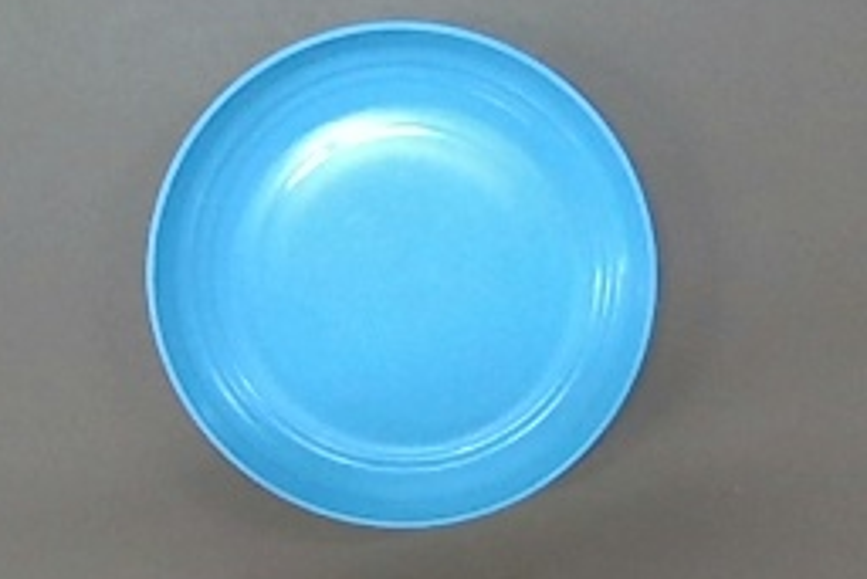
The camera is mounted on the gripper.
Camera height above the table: 0.53 m.
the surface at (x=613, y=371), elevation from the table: 0.02 m.
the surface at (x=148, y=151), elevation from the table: 0.00 m.
